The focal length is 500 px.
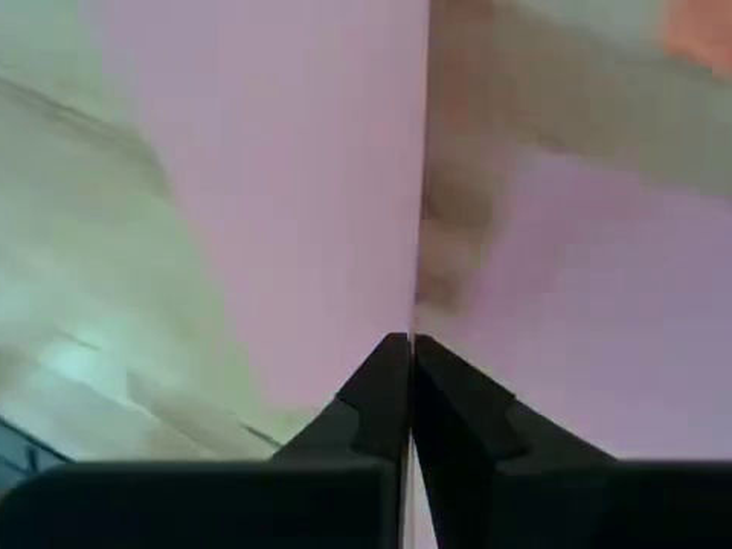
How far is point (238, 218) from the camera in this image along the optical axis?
270 mm

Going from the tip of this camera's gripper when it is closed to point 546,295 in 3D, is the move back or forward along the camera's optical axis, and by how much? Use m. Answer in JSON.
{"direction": "forward", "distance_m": 0.112}

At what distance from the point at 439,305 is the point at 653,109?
0.121 metres

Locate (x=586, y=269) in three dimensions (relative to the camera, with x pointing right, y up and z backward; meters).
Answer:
(0.094, 0.002, -0.210)

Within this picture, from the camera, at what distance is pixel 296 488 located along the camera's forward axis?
3.4 centimetres

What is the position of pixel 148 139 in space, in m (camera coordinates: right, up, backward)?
(-0.119, 0.074, -0.271)

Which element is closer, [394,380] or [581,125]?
[394,380]

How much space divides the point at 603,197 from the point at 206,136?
19.1 cm

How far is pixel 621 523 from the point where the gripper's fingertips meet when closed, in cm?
7.4

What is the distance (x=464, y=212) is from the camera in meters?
0.221

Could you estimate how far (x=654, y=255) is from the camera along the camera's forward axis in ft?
0.647

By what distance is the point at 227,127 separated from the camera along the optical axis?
250 millimetres

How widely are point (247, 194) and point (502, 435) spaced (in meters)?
0.222

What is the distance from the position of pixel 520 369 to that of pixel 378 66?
0.154 m

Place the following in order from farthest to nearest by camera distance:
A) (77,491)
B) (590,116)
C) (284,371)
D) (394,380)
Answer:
(284,371) → (590,116) → (394,380) → (77,491)

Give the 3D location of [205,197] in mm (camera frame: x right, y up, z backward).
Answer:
(-88, 42, -272)

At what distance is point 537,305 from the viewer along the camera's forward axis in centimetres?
22.5

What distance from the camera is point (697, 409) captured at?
0.214 m

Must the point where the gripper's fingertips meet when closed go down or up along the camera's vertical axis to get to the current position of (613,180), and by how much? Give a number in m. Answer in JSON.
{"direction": "up", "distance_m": 0.055}

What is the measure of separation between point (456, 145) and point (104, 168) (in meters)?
0.209

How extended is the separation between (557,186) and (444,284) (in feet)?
0.222

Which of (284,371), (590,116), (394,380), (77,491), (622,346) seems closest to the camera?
(77,491)

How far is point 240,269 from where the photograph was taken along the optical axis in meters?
0.283

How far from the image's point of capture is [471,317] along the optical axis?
240 mm

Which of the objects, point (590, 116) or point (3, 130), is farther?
point (3, 130)

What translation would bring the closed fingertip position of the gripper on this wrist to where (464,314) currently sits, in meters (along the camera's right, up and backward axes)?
(0.037, -0.001, -0.131)

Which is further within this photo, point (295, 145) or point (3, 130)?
point (3, 130)
